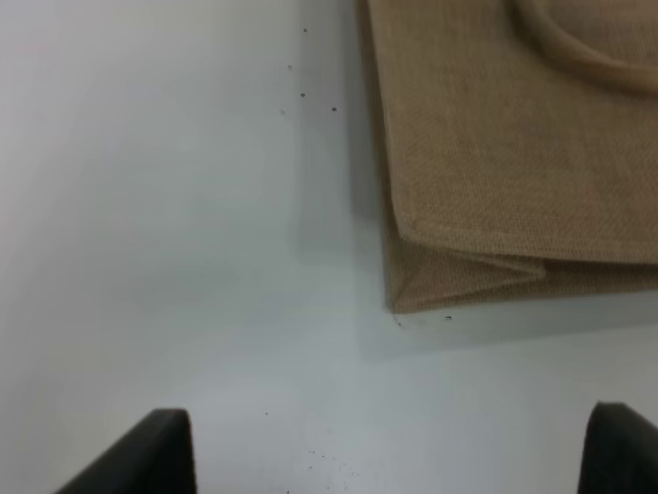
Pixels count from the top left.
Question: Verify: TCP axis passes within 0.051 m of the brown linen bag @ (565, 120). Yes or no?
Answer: No

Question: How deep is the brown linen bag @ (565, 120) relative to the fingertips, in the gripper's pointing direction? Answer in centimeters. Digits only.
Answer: 28.7

